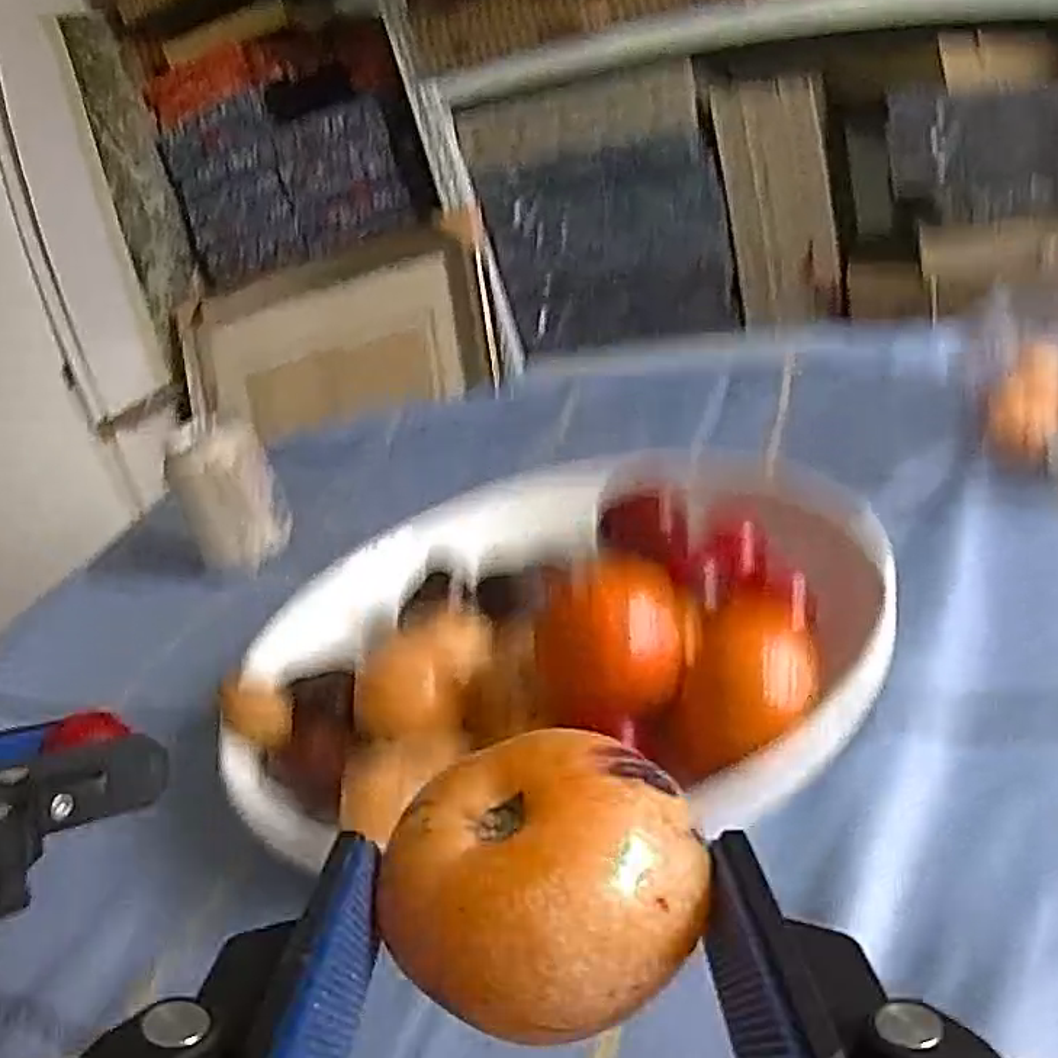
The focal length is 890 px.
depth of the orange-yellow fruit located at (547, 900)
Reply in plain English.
Around 10.3 cm.
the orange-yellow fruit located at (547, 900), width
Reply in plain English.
About 4.2 cm.
